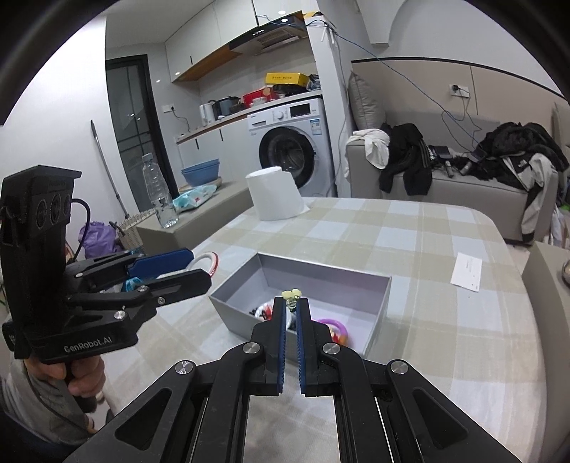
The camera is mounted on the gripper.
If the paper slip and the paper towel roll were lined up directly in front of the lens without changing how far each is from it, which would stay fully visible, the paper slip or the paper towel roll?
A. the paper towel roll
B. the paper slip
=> B
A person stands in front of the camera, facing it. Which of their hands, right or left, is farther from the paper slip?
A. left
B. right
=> B
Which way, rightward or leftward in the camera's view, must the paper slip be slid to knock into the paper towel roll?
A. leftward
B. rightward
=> A
